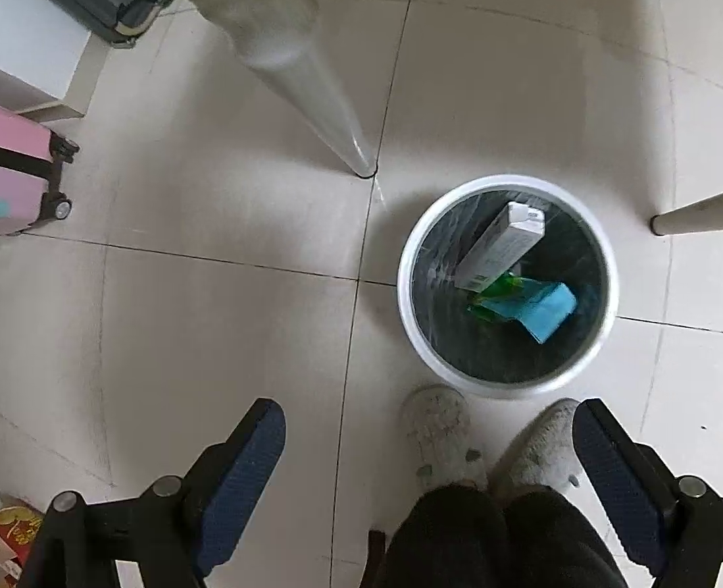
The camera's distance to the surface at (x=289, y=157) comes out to 0.695 metres.
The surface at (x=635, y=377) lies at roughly 0.623 metres from the camera.
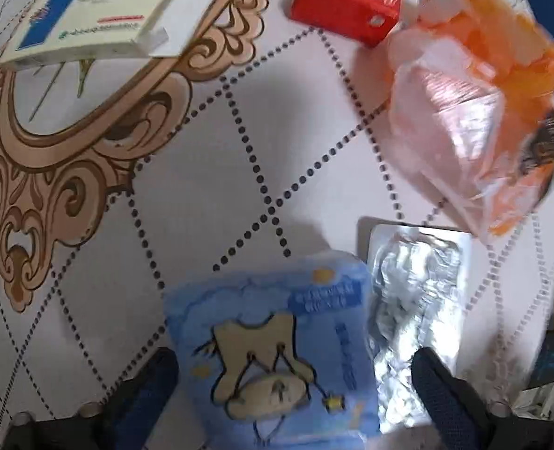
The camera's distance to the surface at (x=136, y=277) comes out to 0.114 metres.
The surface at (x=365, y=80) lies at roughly 0.135 metres from the camera.
